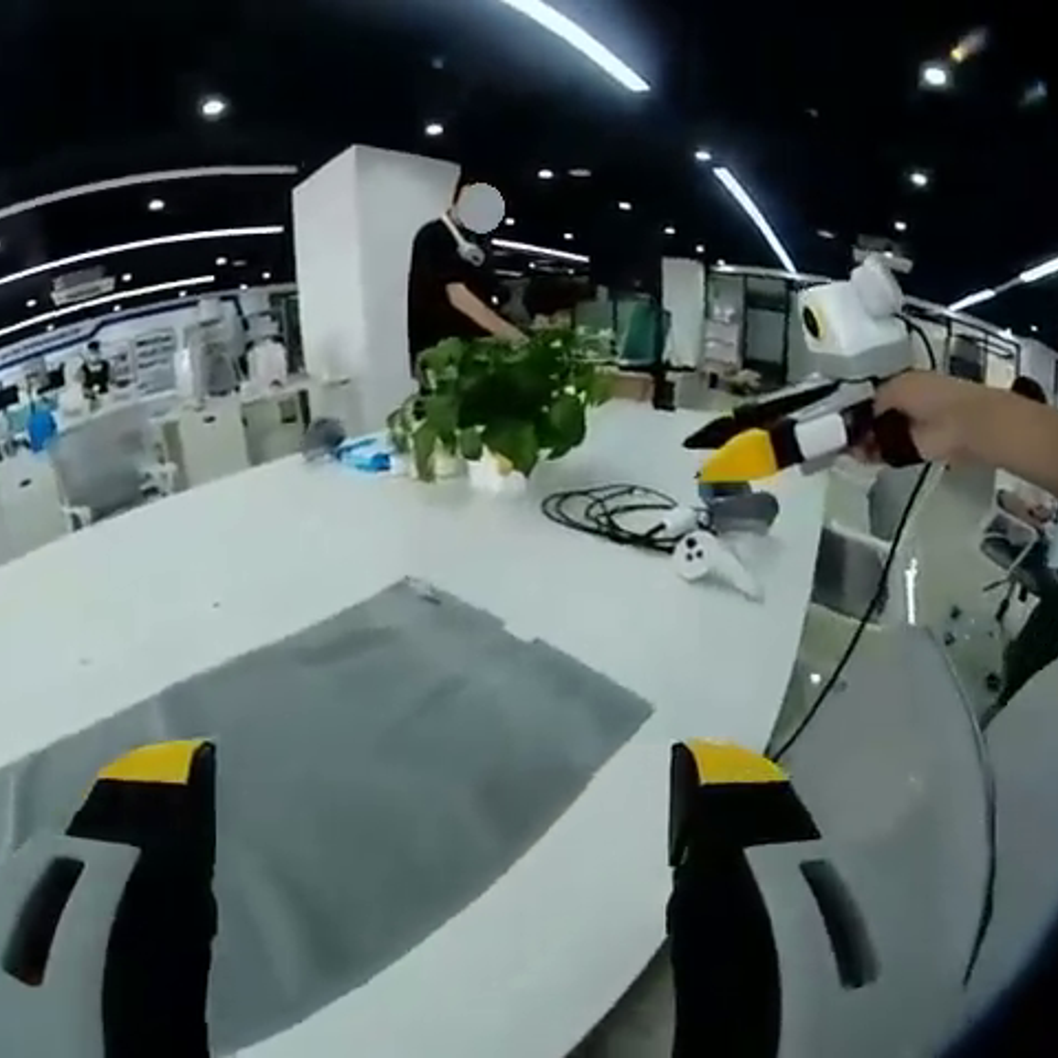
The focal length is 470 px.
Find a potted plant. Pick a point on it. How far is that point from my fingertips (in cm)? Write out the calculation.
Where the fingertips would meet: at (452, 716), depth: about 12.4 cm
Potted plant: at (505, 406), depth: about 72.8 cm
Forward = object depth - fingertip depth = 72.8 - 12.4 = 60.4 cm
Right of the fingertips: about 7.3 cm
Down from the fingertips: about -25.8 cm
Straight-line distance = sqrt(forward^2 + right^2 + down^2) = sqrt(60.4^2 + 7.3^2 + (-25.8)^2) = 66.1 cm
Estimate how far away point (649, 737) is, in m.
0.341
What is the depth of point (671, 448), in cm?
111.1
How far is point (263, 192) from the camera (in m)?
3.441
